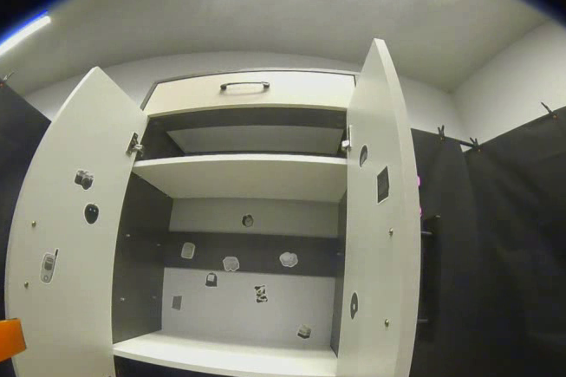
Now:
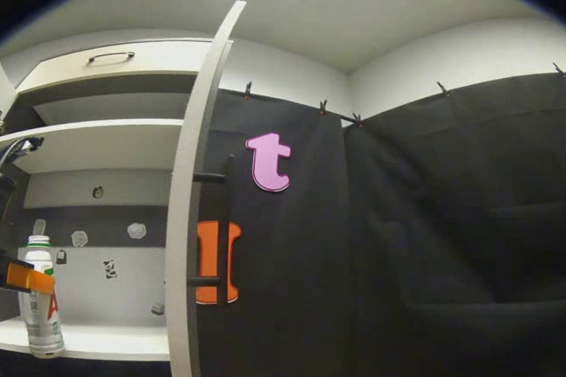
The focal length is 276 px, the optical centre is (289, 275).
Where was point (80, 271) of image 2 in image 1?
[230, 294]
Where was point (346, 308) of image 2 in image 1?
[473, 338]
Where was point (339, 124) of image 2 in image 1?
[459, 149]
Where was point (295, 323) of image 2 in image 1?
[426, 351]
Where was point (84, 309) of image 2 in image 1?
[232, 329]
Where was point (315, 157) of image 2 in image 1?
[443, 185]
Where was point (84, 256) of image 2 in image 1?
[235, 280]
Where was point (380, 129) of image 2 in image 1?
[500, 154]
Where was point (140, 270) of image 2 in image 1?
[290, 296]
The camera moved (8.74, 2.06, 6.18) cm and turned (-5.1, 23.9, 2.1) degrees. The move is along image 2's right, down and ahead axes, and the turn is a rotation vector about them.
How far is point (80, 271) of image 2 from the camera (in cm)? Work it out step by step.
In image 1: (230, 294)
Lens distortion: too large to triangulate
Depth ≈ 58.5 cm
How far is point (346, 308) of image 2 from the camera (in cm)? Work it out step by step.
In image 1: (473, 338)
Lens distortion: too large to triangulate
Depth ≈ 115.9 cm
